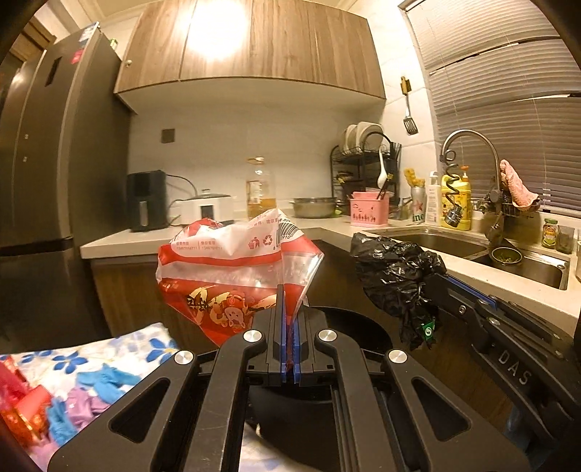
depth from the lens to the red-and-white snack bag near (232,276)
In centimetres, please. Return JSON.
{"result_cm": 13.9}
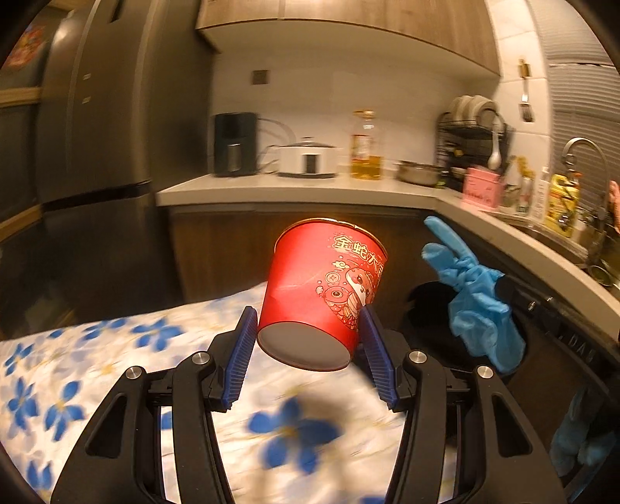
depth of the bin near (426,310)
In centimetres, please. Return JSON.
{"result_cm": 38.4}
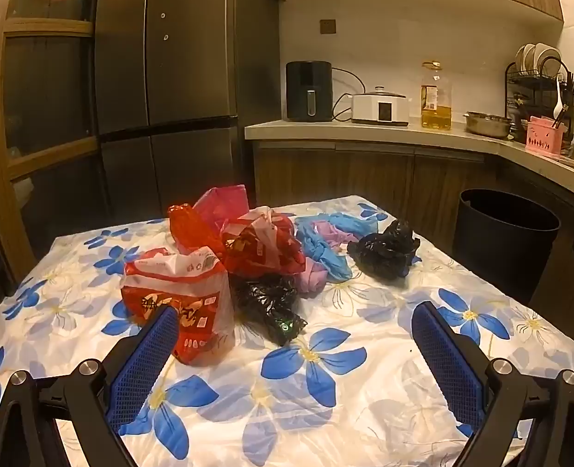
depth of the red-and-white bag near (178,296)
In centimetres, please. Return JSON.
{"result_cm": 26.8}
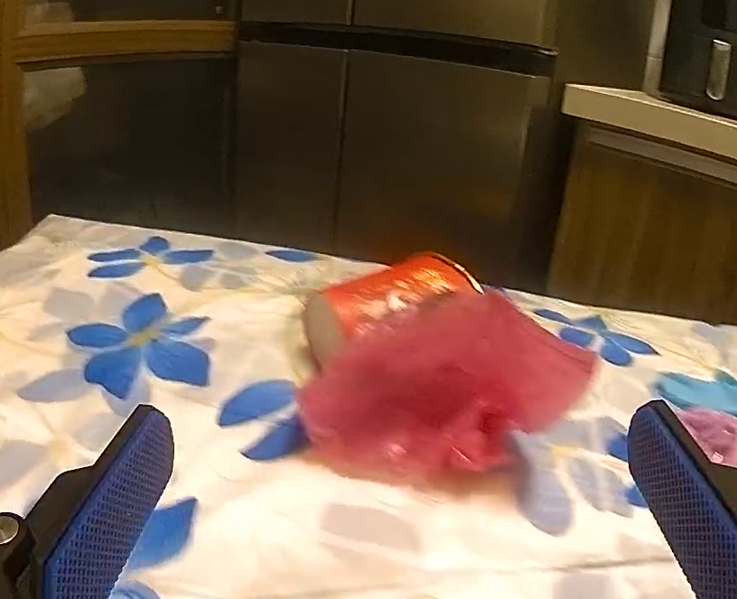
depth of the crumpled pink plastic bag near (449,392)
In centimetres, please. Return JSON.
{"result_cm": 23.1}
